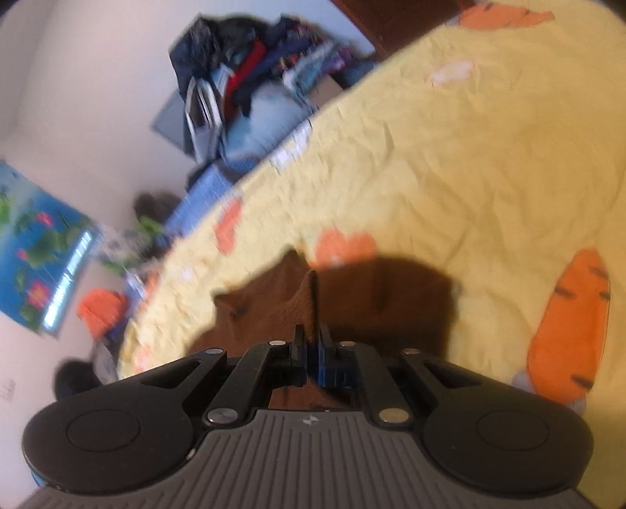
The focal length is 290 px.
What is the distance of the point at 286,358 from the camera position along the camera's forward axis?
97mm

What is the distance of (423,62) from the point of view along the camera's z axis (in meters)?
0.311

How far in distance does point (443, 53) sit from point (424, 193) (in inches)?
9.88

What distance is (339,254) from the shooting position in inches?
10.66

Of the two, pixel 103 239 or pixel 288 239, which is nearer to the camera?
pixel 288 239

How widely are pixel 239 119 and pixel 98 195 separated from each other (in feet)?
6.089

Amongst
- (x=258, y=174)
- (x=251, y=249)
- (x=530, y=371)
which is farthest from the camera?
(x=258, y=174)

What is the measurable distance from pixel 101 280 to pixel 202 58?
6.430 feet

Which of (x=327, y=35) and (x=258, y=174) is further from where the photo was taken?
(x=327, y=35)

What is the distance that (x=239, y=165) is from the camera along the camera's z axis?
2.996ft

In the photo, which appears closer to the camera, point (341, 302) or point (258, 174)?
point (341, 302)

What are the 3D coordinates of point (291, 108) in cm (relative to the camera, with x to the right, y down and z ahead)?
(-10.8, -93.2, 158.9)

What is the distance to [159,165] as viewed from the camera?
244.1 centimetres

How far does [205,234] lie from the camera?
62.6 cm

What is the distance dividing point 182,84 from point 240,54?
47.9 centimetres

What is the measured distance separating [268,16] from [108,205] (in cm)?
229.6

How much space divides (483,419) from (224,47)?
6.327 feet

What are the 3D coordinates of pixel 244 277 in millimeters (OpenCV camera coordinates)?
(-88, 20, 390)

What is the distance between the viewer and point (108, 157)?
7.379 feet

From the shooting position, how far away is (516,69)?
187 millimetres

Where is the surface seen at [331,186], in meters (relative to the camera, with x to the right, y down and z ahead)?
(0.026, -0.090, 0.335)

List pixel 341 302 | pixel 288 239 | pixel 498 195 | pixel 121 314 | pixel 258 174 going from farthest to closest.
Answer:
pixel 121 314 > pixel 258 174 > pixel 288 239 > pixel 341 302 > pixel 498 195

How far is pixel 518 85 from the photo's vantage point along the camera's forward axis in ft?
0.595
